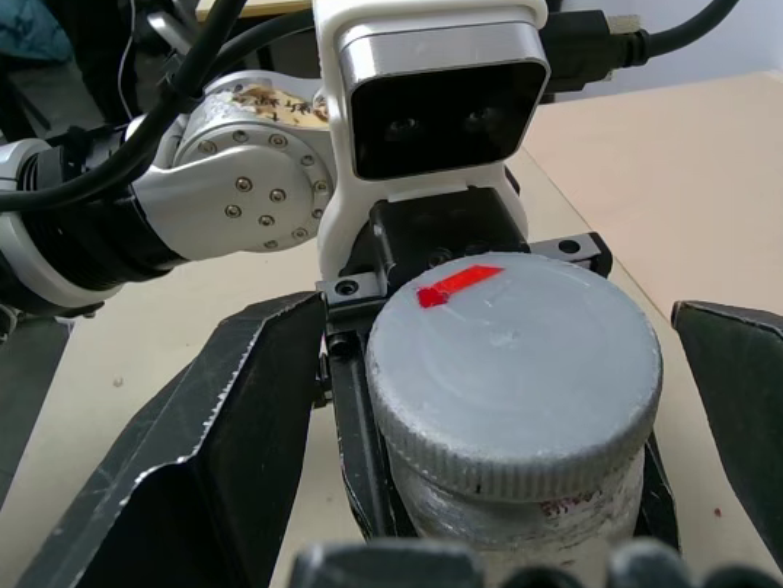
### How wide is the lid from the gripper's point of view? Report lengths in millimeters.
roughly 41 millimeters

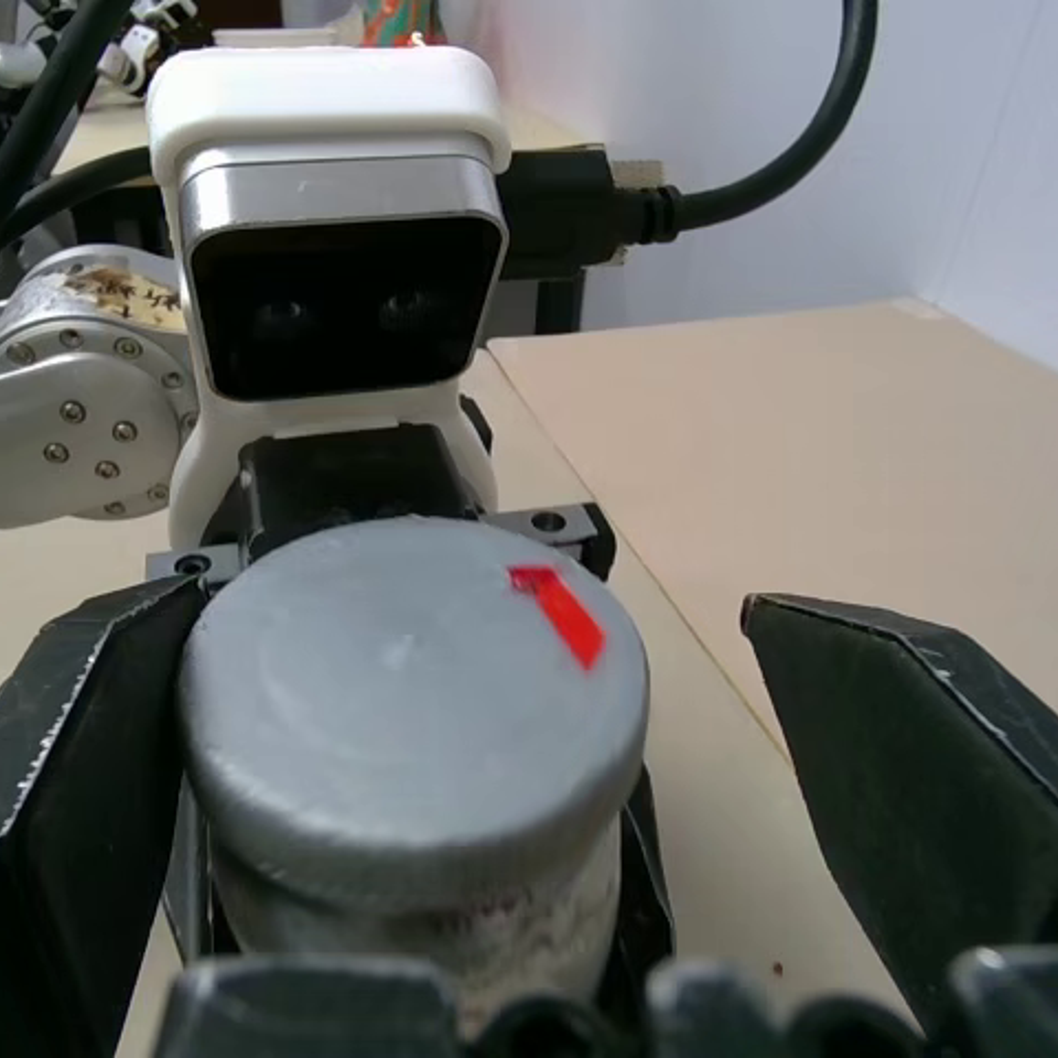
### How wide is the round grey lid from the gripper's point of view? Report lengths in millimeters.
roughly 42 millimeters

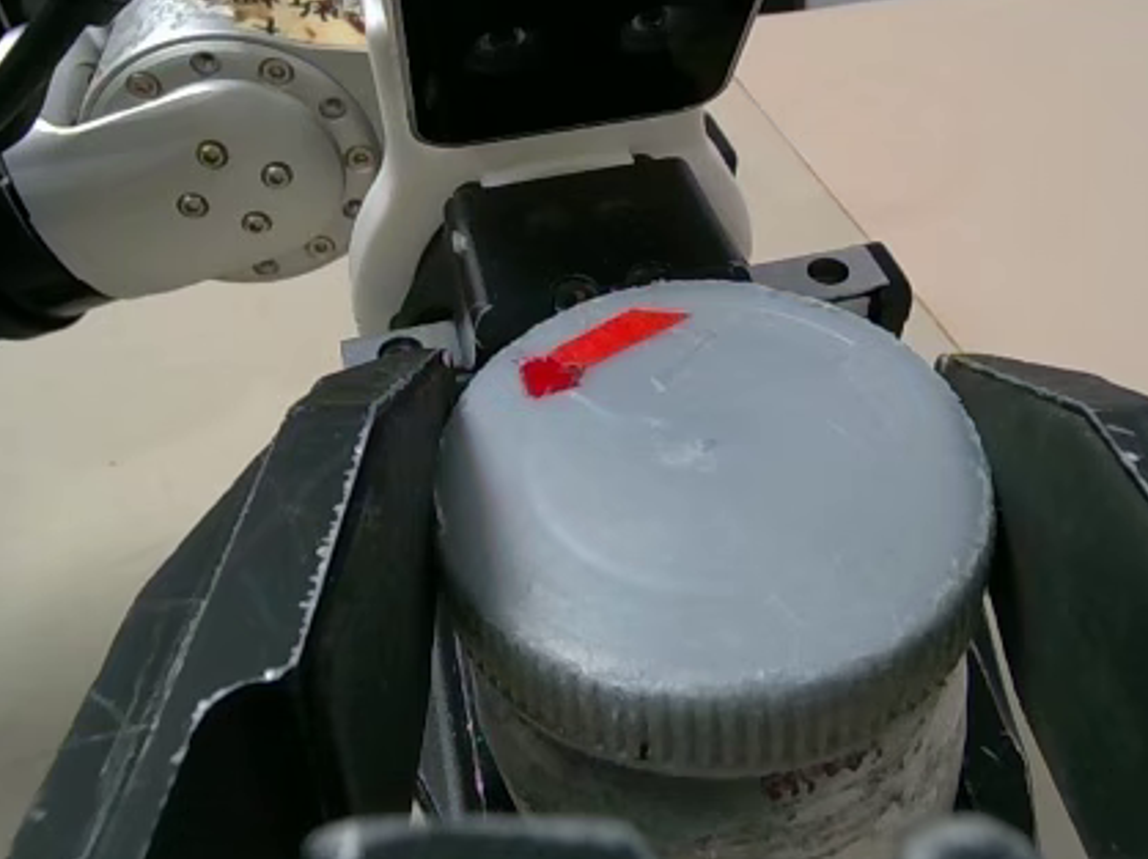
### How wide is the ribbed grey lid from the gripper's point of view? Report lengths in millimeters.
roughly 43 millimeters

